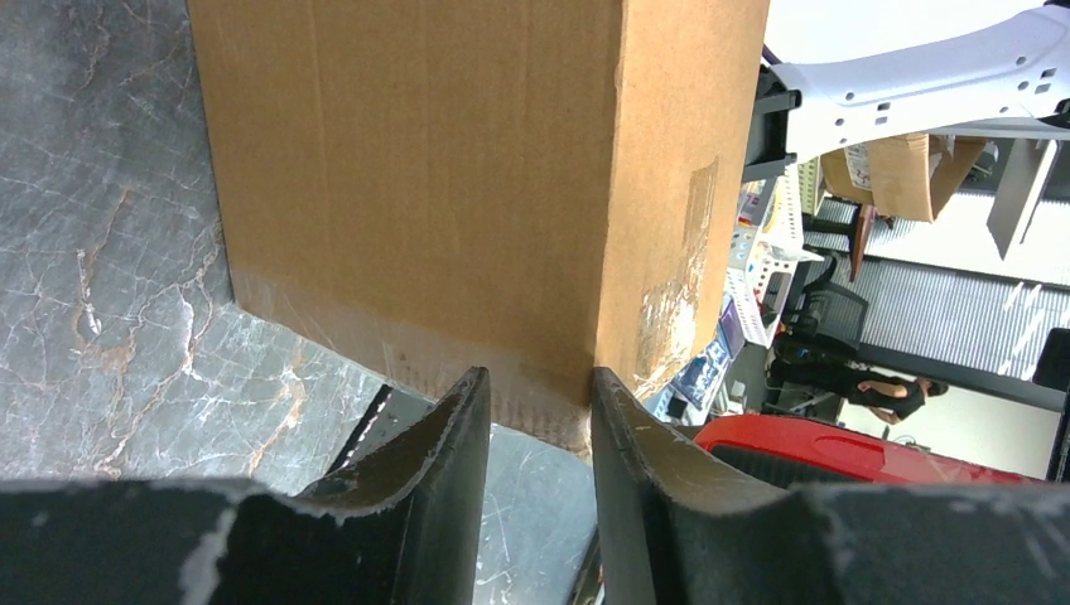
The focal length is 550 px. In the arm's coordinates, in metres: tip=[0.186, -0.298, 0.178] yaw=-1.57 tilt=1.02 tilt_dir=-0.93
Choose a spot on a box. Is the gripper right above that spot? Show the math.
Box: at (477, 150)
Spot straight below the gripper: (536, 372)
Gap right in the picture ~ -0.002 m
Gap up in the picture ~ 0.058 m
Picture right, in the arm's axes = (cos(yaw), sin(yaw)) = (cos(-1.57), sin(-1.57)) = (0.001, -1.000)
Picture up, in the arm's axes = (-sin(yaw), cos(yaw)) = (1.000, 0.001)
Move = gap right * picture right + gap up * picture up = -0.002 * (0.001, -1.000) + 0.058 * (1.000, 0.001) = (0.058, 0.002) m
New position = tip + move = (0.186, -0.298) + (0.058, 0.002) = (0.244, -0.296) m
Distance to move = sqrt(0.058**2 + 0.002**2) = 0.058 m
Lined up (within 0.02 m)? 0.058 >= 0.02, so no
